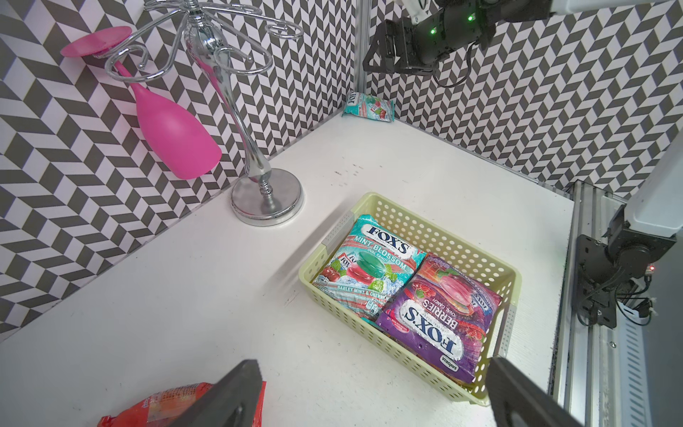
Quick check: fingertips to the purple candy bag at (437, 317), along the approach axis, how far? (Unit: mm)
Only counting the approach direction, the purple candy bag at (437, 317) is forward of the fingertip plane by 183 millimetres.
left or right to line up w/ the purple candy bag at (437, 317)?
The purple candy bag at (437, 317) lies to the gripper's right.
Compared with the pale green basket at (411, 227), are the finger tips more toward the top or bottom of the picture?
The finger tips are closer to the bottom edge than the pale green basket at (411, 227).
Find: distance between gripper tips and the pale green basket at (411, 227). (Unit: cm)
From the end effector fingertips to the pale green basket at (411, 227) it is 36.2 centimetres.
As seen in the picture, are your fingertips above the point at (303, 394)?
Yes.
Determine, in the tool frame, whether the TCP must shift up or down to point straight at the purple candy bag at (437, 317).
For pointing at the purple candy bag at (437, 317), the required vertical shift in gripper coordinates is down.
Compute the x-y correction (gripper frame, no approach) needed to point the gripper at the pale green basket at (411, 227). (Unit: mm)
In gripper coordinates, pointing the fingers straight at the pale green basket at (411, 227) calls for a shift of 95 millimetres right and 111 millimetres down.
